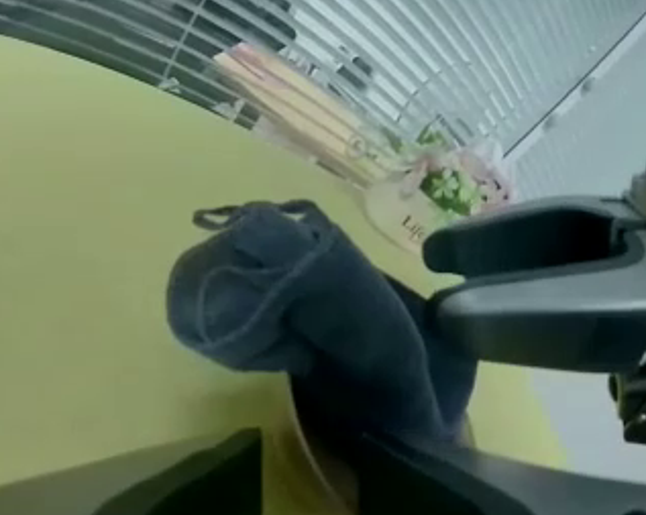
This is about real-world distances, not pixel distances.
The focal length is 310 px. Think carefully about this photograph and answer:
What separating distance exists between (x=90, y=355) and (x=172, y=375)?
0.036 meters

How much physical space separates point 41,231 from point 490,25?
544mm

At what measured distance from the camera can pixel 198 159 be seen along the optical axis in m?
0.254

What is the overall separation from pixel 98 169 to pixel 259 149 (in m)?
0.207

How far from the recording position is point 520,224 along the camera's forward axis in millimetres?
142

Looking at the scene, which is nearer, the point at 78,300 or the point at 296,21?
the point at 78,300

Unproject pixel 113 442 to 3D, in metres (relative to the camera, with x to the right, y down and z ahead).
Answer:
(-0.077, 0.068, 0.087)

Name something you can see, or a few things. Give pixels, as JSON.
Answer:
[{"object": "cloth", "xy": [306, 314]}]

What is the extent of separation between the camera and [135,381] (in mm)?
109

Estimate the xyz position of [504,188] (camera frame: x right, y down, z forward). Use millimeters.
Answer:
(218, -86, 342)

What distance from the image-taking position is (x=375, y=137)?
44.3cm

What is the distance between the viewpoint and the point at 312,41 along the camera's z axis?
339 mm

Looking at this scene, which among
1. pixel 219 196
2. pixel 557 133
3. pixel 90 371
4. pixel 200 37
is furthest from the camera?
pixel 557 133

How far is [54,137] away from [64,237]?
0.096 m

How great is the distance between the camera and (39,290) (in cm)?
10.4

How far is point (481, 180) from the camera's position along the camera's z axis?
340mm

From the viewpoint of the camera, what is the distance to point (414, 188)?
37.3 centimetres

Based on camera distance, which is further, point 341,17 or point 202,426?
point 341,17
